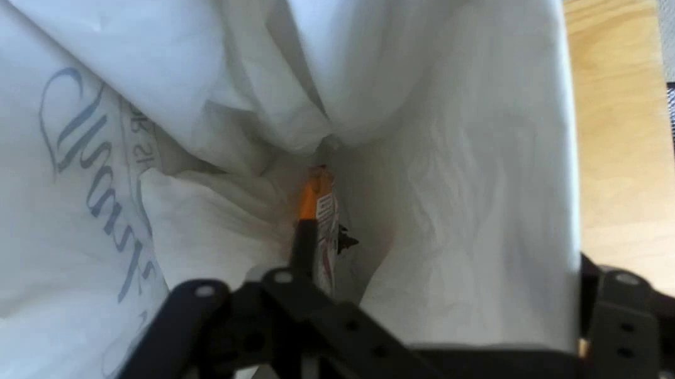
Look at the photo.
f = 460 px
Between point <331, 326> and point <87, 239>, the one more in the foreground is point <331, 326>.
Point <673, 305> lies at roughly 117 millimetres from the camera.
The distance between the lens and point <279, 285> is 115 millimetres.
The image puts point <7, 310> at a depth of 163 millimetres.
Seen from the camera, point <475, 202> lies at a depth of 179 millimetres.
The camera's distance to point <26, 119> comes out to 173 millimetres.
